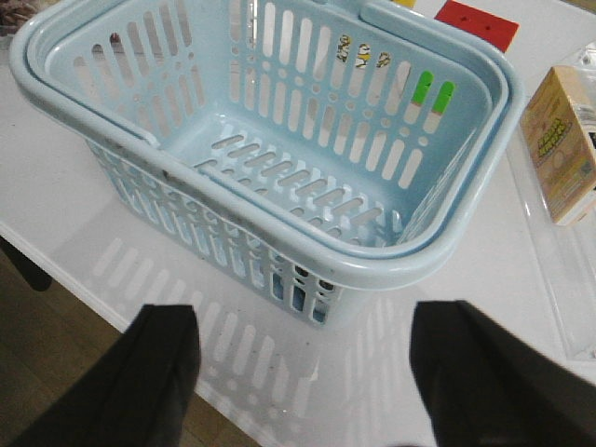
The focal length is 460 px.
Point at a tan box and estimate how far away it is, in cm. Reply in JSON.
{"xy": [560, 115], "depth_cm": 48.0}
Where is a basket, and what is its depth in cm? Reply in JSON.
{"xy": [313, 143], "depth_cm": 48.9}
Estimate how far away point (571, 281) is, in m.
0.451
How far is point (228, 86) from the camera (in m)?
0.501
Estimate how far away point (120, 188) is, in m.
0.407
